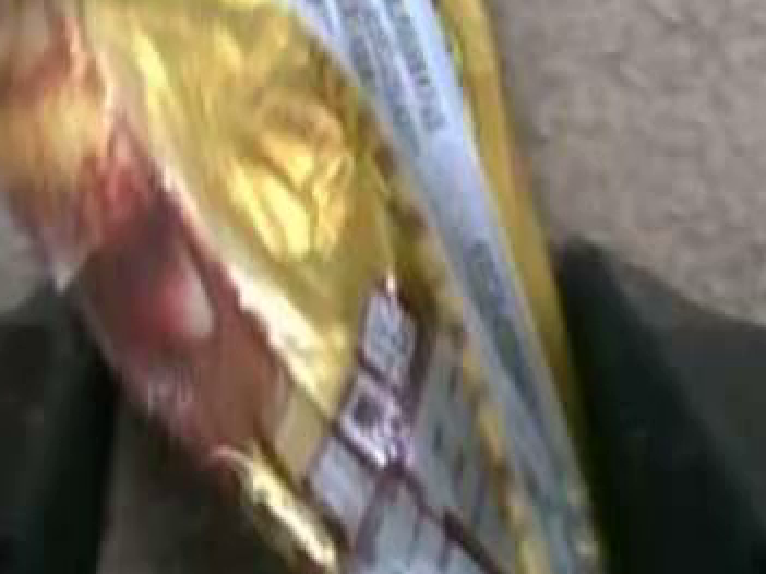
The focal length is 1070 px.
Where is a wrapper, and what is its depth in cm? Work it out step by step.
Pixel: (112, 22)
Edges: (66, 287), (515, 157)
Apparent size = √((515 − 66)² + (287 − 157)²) = 467 px
Physical size ≈ 4.9 cm
Depth = focal length × physical size ÷ apparent size = 1070 × 4.9 ÷ 467 = 11.2 cm
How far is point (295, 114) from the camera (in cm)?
10.2
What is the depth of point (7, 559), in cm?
8.5
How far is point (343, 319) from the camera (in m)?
0.099
